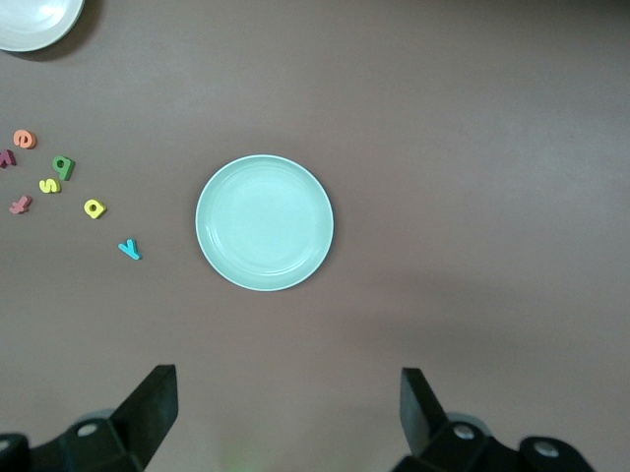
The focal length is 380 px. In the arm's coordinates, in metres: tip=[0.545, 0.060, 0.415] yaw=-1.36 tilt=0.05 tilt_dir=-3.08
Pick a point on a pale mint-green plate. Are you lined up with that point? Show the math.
Pale mint-green plate: pixel (263, 218)
Spot straight below the gripper: (309, 231)
Gap right in the image ≈ -0.068 m
Gap up in the image ≈ 0.021 m
Image right, in the arm's axes = (cos(yaw), sin(yaw)) = (cos(-1.36), sin(-1.36)) = (0.209, -0.978)
Image up, in the arm's axes = (-sin(yaw), cos(yaw)) = (0.978, 0.209)
Move = gap right × image right + gap up × image up = -0.068 × (0.209, -0.978) + 0.021 × (0.978, 0.209) = (0.006, 0.071) m
Target = tip + move = (0.545, 0.060) + (0.006, 0.071) = (0.551, 0.131) m
Length of the move = √(0.006² + 0.071²) = 0.071 m
Lined up (within 0.02 m)? 0.071 ≥ 0.02, so no
